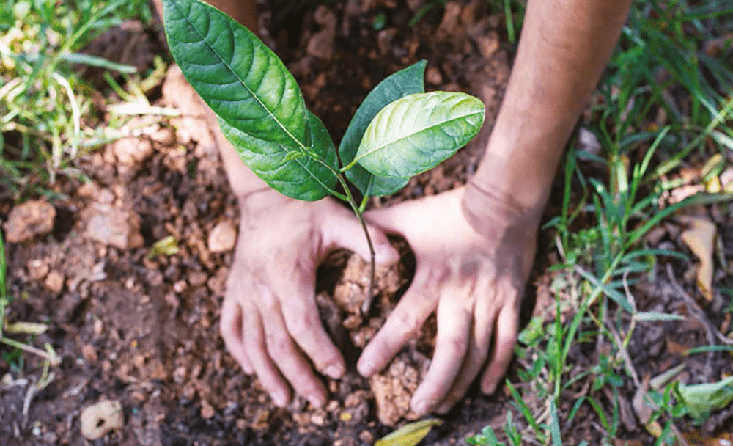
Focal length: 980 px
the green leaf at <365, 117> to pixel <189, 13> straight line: 13 centimetres.
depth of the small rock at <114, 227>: 82 centimetres.
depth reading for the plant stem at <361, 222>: 61 centimetres.
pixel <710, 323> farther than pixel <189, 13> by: 26 centimetres.
